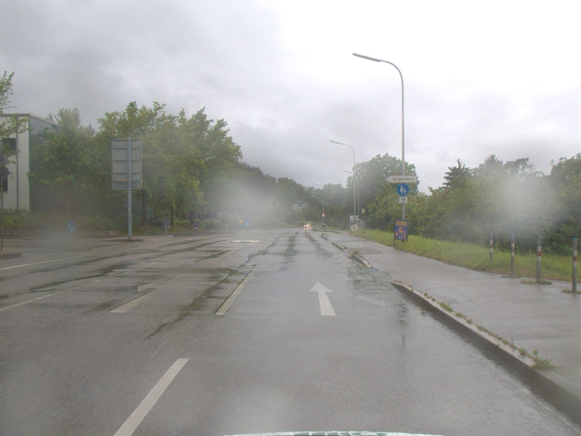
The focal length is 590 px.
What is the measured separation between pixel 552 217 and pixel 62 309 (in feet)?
171

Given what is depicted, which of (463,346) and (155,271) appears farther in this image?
(155,271)

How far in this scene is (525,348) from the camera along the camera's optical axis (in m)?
6.23

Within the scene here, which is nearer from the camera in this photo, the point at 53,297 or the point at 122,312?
the point at 122,312

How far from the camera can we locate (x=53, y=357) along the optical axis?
6.48m

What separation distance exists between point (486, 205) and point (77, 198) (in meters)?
38.9

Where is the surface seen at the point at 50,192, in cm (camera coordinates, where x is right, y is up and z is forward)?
(-1977, 199, 4896)

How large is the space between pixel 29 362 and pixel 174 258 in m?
15.9

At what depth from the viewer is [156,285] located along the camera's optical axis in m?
13.2

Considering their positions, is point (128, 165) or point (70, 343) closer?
point (70, 343)

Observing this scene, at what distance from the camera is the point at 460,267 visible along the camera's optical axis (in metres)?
16.4

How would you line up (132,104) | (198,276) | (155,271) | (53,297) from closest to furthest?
(53,297) < (198,276) < (155,271) < (132,104)

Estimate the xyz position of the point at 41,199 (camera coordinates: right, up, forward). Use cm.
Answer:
(-2230, 158, 5329)

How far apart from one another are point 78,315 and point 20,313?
0.94 m

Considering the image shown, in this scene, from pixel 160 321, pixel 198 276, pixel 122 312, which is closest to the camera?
pixel 160 321

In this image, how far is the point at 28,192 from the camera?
51280mm

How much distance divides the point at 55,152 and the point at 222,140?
3155 cm

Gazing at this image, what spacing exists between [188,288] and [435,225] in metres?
44.3

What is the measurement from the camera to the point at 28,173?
51307 millimetres

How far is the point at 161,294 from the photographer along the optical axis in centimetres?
1163

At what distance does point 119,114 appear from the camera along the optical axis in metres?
57.4

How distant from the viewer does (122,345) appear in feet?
23.2

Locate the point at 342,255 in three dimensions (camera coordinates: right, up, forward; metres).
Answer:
(2.19, -1.51, 24.44)
